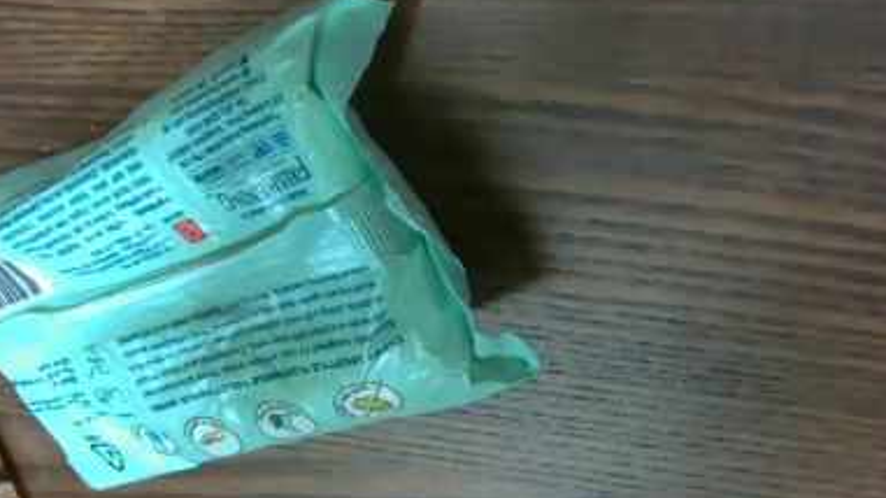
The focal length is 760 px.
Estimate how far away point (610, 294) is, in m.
0.149
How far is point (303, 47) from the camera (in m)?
0.111
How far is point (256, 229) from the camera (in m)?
0.130
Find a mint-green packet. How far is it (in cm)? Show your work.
Position in the image: (205, 245)
Edge pixels: (140, 109), (278, 442)
Apparent size = sqrt((278 - 140)**2 + (442 - 109)**2) = 360 px
True size ~ 6.8 cm
Depth = focal length * true size / apparent size = 760 * 6.8 / 360 = 14.4 cm
